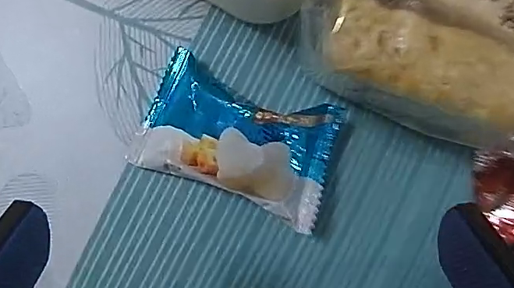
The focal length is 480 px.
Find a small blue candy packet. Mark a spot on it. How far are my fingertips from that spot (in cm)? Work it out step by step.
Where the fingertips would meet: pixel (236, 198), depth ≈ 13.1 cm
Small blue candy packet: pixel (203, 134), depth ≈ 18.1 cm
Forward = object depth - fingertip depth = 18.1 - 13.1 = 5.0 cm
Right of the fingertips ≈ -1.3 cm
Down from the fingertips ≈ -1.2 cm
Straight-line distance = sqrt(forward^2 + right^2 + down^2) = sqrt(5.0^2 + (-1.3)^2 + (-1.2)^2) = 5.3 cm
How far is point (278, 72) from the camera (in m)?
0.202
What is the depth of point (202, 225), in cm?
19.0
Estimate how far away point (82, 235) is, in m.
0.191
